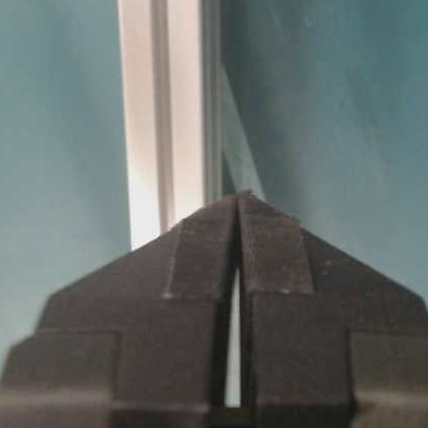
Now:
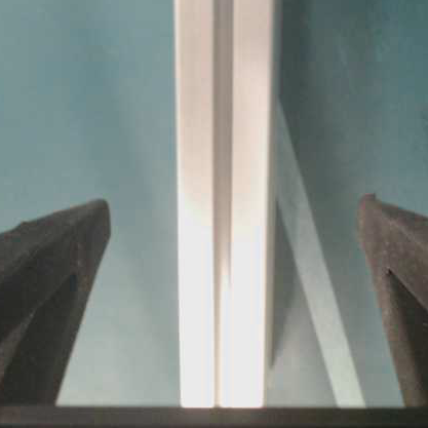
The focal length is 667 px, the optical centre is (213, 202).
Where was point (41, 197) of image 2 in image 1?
[15, 153]
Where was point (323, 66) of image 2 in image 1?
[260, 32]
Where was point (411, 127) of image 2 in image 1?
[338, 86]
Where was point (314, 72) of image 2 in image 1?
[252, 37]
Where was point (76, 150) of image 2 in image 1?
[46, 110]
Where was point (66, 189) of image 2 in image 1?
[37, 145]
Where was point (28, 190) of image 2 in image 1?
[3, 147]
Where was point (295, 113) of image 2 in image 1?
[236, 74]
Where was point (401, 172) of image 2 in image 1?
[331, 127]
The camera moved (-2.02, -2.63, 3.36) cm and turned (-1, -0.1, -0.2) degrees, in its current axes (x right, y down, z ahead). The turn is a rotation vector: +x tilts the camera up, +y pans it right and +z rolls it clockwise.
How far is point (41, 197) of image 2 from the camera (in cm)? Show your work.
Match in image 1: (15, 153)
Lens distortion: small
Corrected for the turn = (15, 153) rotated by (1, 0.1, 0.2) degrees = (16, 141)
Disparity in y = 141 - 197 = -56 px
Pixels from centre = 141 - 202 = -61 px
Depth = (focal length · move down - pixels from centre · move ahead) / disparity = (667 · (-2.63) - (-61) · 3.36) / (-56) = (-1754.21 - (-204.96)) / (-56) = -1549.25 / (-56) = 27.7 cm
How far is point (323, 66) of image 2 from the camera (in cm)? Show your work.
Match in image 1: (260, 32)
Lens distortion: small
Corrected for the turn = (260, 32) rotated by (1, 0.1, 0.2) degrees = (262, 20)
Disparity in x = 262 - 323 = -61 px
Pixels from centre = 262 - 213 = 49 px
Depth = (focal length · move right - pixels from centre · move ahead) / disparity = (667 · (-2.02) - 49 · 3.36) / (-61) = (-1347.34 - 164.64) / (-61) = -1511.98 / (-61) = 24.8 cm
